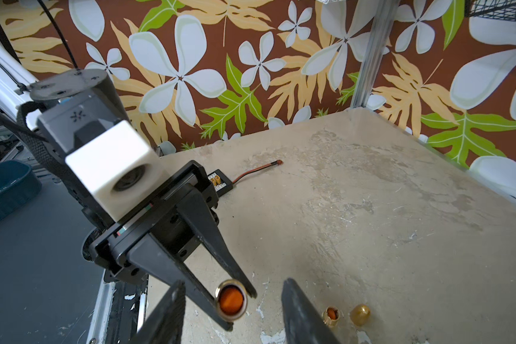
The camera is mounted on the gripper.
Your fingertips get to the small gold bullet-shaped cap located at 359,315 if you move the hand 17.3 centimetres right, 19.3 centimetres down and 10.5 centimetres forward.
